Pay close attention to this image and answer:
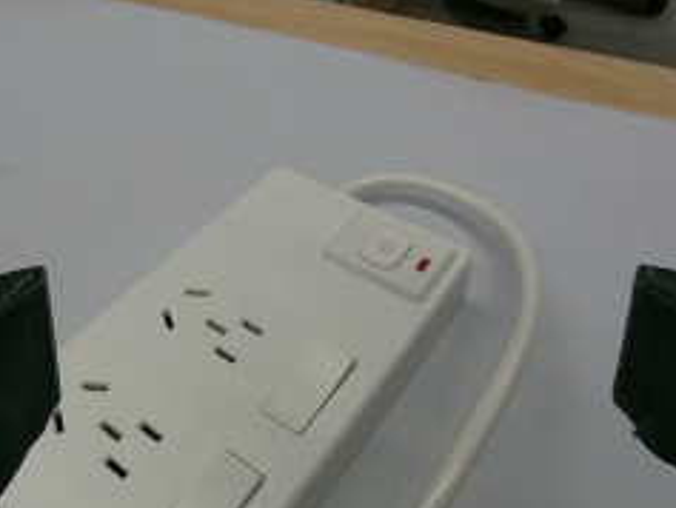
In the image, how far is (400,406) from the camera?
202 millimetres

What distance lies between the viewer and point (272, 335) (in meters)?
0.188

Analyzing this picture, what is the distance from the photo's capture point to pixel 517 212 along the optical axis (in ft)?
0.881

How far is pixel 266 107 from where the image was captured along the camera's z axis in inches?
12.57

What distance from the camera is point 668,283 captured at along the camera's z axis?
8.9cm

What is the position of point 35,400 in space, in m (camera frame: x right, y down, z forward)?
(-0.042, 0.020, 0.082)

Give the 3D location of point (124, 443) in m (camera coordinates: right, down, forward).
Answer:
(-0.057, 0.051, 0.161)

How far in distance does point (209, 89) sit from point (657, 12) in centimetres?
186.0

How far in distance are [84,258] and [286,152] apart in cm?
10.6

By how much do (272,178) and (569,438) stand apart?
0.447ft

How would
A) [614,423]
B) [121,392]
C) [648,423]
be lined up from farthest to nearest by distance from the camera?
[614,423]
[121,392]
[648,423]

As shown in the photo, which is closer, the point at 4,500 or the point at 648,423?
the point at 648,423

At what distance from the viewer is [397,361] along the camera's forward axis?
0.185m

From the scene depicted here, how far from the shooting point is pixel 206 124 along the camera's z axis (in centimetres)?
30.7

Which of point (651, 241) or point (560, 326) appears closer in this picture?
point (560, 326)

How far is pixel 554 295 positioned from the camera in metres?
0.237

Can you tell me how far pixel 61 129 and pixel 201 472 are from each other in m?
0.215

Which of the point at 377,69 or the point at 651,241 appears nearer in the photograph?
the point at 651,241

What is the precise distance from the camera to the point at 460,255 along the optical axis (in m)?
0.214

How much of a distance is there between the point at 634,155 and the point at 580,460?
0.165 m

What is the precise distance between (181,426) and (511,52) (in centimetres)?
33.3

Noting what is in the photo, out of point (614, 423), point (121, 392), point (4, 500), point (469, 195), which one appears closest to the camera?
point (4, 500)

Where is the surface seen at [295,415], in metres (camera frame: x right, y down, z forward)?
(-0.012, 0.044, 0.169)
